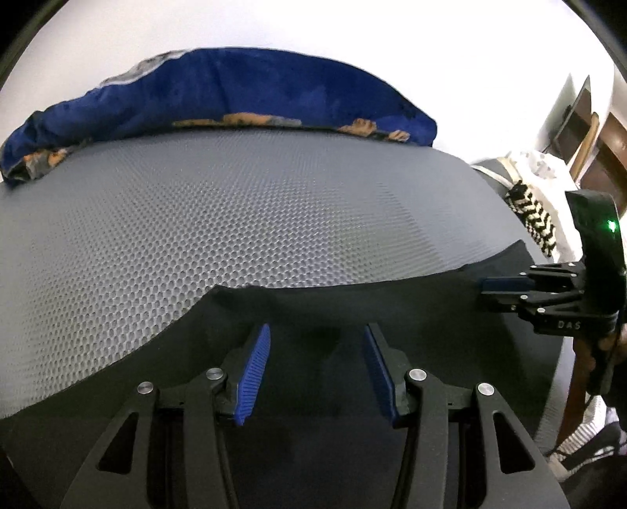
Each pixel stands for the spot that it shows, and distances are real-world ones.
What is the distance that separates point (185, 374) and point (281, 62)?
344 mm

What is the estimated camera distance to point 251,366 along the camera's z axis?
85 millimetres

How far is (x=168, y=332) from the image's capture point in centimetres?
11.3

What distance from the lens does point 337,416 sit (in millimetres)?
110

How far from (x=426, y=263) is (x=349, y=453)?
0.182 meters

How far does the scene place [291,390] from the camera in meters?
0.114

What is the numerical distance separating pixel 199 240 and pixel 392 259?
0.160 metres

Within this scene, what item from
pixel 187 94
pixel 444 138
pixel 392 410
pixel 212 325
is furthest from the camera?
pixel 444 138

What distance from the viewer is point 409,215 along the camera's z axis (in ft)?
0.855

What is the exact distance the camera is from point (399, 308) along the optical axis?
6.59 inches

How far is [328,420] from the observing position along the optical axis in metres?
0.108

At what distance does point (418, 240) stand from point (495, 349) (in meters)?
0.138

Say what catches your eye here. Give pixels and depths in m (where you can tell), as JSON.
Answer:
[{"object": "bunched blue blanket", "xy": [235, 90], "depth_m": 0.221}, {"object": "black-and-white zigzag cloth", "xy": [537, 219]}]

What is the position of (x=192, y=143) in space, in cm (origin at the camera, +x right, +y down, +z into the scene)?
(-14.4, -14.5, 23.3)

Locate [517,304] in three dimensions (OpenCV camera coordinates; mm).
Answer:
(173, 34, 149)

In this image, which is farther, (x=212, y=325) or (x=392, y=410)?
(x=212, y=325)

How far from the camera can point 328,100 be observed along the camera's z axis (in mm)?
282

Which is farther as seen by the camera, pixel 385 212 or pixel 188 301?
pixel 385 212
